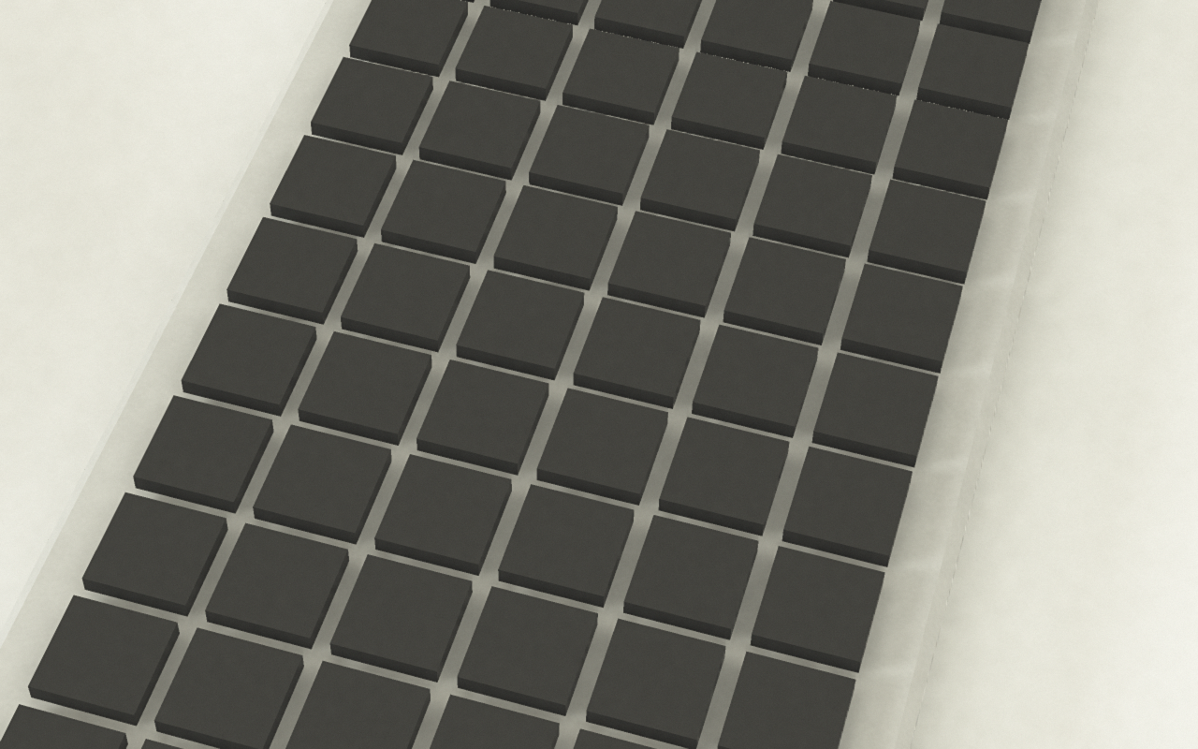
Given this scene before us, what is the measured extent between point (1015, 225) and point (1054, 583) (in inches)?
2.45

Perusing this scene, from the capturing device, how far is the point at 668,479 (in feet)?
1.28

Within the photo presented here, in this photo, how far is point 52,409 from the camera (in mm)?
419

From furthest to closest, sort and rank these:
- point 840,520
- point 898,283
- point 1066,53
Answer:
point 1066,53, point 898,283, point 840,520

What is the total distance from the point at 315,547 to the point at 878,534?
0.271ft

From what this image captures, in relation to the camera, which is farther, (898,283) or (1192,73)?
(1192,73)

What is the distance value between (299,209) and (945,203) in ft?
0.34

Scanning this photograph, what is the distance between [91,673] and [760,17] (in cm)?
16.6

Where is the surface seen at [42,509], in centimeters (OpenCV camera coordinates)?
(-8.6, 2.1, 40.7)

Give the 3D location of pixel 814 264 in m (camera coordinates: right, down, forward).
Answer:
(0.034, -0.018, 0.418)

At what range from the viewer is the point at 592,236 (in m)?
0.42

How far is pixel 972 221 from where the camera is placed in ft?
1.39

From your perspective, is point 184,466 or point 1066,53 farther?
point 1066,53

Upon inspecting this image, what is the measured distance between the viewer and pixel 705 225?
0.43 meters

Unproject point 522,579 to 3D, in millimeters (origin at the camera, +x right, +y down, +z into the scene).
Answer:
(-11, 30, 381)

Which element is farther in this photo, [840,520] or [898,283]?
[898,283]

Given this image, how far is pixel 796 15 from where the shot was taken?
453mm

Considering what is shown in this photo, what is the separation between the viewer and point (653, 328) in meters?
0.41

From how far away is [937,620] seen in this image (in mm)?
382

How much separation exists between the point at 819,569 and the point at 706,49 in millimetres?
109

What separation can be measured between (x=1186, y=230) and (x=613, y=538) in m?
0.13

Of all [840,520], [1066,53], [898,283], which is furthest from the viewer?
[1066,53]

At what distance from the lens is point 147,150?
45.4 centimetres
